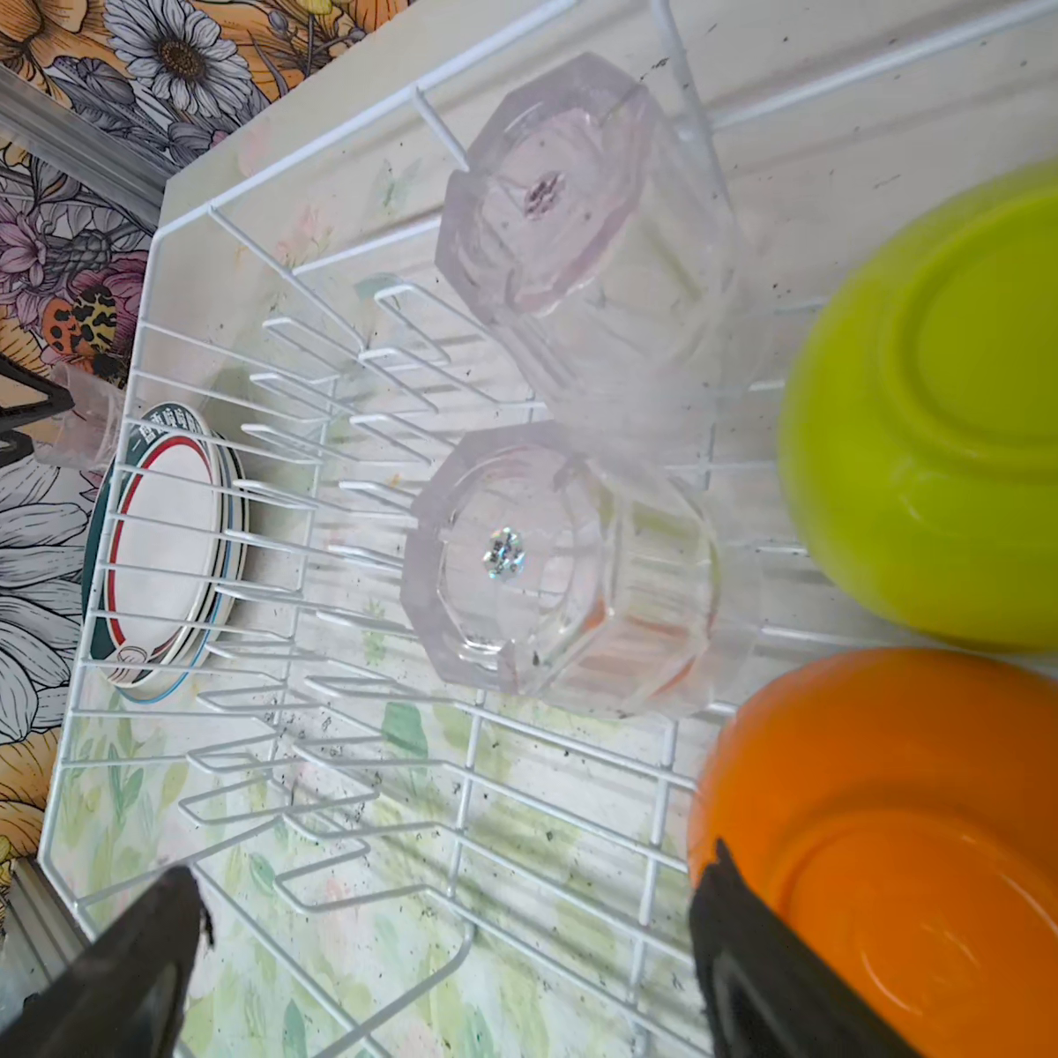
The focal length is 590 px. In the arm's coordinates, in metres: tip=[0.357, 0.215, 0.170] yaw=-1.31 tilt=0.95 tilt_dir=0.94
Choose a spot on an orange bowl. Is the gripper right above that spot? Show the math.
Orange bowl: pixel (1016, 872)
Going straight down, the gripper lands at: (682, 806)
Gap right in the picture: about 0.071 m
Gap up in the picture: about 0.001 m
Picture right, in the arm's axes = (cos(yaw), sin(yaw)) = (cos(-1.31), sin(-1.31)) = (0.258, -0.966)
Picture up, in the arm's axes = (-sin(yaw), cos(yaw)) = (0.966, 0.258)
Move = gap right * picture right + gap up * picture up = 0.071 * (0.258, -0.966) + 0.001 * (0.966, 0.258) = (0.019, -0.068) m
New position = tip + move = (0.357, 0.215) + (0.019, -0.068) = (0.376, 0.147) m
Length of the move = sqrt(0.019^2 + (-0.068)^2) = 0.071 m
Lined up (within 0.02 m)? 0.071 >= 0.02, so no
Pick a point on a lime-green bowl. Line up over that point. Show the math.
Lime-green bowl: pixel (1045, 428)
Going straight down, the gripper lands at: (682, 806)
Gap right in the picture: about 0.086 m
Gap up in the picture: about 0.075 m
Picture right, in the arm's axes = (cos(yaw), sin(yaw)) = (cos(-1.31), sin(-1.31)) = (0.258, -0.966)
Picture up, in the arm's axes = (-sin(yaw), cos(yaw)) = (0.966, 0.258)
Move = gap right * picture right + gap up * picture up = 0.086 * (0.258, -0.966) + 0.075 * (0.966, 0.258) = (0.095, -0.064) m
New position = tip + move = (0.357, 0.215) + (0.095, -0.064) = (0.452, 0.151) m
Length of the move = sqrt(0.095^2 + (-0.064)^2) = 0.115 m
Lined up already (within 0.02 m)? 0.115 >= 0.02, so no
